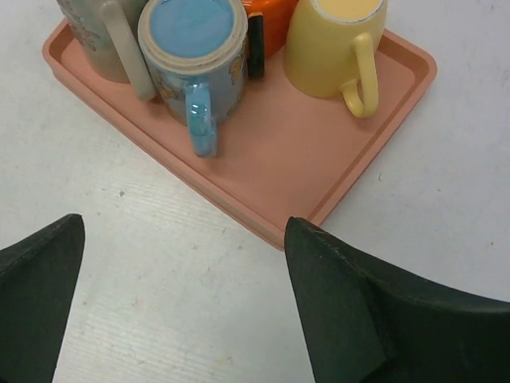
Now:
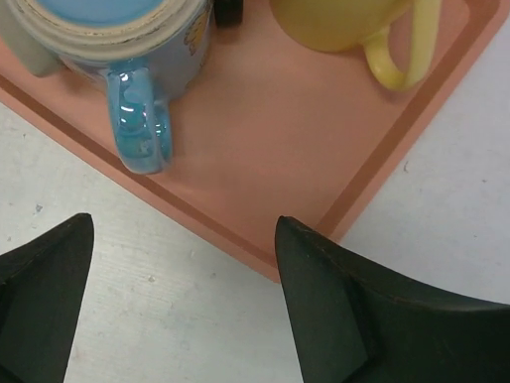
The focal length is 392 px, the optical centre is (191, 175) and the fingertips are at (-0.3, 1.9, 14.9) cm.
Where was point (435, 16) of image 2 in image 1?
[371, 67]
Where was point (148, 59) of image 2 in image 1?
[209, 78]
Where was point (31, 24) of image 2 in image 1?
[152, 56]
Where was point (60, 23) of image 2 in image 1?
[167, 55]
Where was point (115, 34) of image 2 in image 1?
[194, 61]
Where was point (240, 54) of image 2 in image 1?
[263, 98]
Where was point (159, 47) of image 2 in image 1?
[216, 70]
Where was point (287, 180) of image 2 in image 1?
[293, 178]
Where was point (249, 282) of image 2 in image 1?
[267, 254]
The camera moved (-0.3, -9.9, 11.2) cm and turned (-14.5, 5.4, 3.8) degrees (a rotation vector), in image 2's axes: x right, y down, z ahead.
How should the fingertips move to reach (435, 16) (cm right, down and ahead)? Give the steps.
Match in image 1: (371, 67)
Lens distortion: small
With the camera's turn undone = (371, 67) rotated by (14.5, -5.4, -3.8) degrees = (334, -55)
Disparity in x = 334 − 435 = -101 px
Pixels from centre = 334 − 191 = 143 px
Depth = (focal length × move right − pixels from centre × move ahead) ÷ disparity = (392 × (-0.3) − 143 × 11.2) ÷ (-101) = (-117.6 − 1601.6) ÷ (-101) = -1719.2 ÷ (-101) = 17.0 cm
Right of the camera ≈ 10.7 cm
Down from the camera ≈ -7.0 cm
Offset = (right, down, depth) − fingertips = (10.7, -7.0, 17.0) − (-0.3, 1.9, 14.9) = (11.0, -8.9, 2.1) cm
Would the fingertips close on that exact spot? no
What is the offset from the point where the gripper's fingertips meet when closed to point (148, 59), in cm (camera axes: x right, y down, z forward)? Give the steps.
Match in image 1: (209, 78)
Lens distortion: small
With the camera's turn undone = (209, 78) rotated by (14.5, -5.4, -3.8) degrees = (161, -37)
Disparity in y = -37 − 59 = -96 px
Pixels from centre = -37 − 175 = -212 px
Depth = (focal length × move down − pixels from centre × move ahead) ÷ disparity = (392 × (-9.9) − (-212) × 11.2) ÷ (-96) = (-3880.8 − (-2374.4)) ÷ (-96) = -1506.4 ÷ (-96) = 15.7 cm
Right of the camera = (x − centre x) × depth ÷ focal length = (148 − 191) × 15.7 ÷ 392 = -1.7 cm
Down from the camera = (y − centre y) × depth ÷ focal length = (59 − 175) × 15.7 ÷ 392 = -4.6 cm
Offset = (right, down, depth) − fingertips = (-1.7, -4.6, 15.7) − (-0.3, 1.9, 14.9) = (-1.4, -6.5, 0.8) cm
Would the fingertips close on that exact spot? no
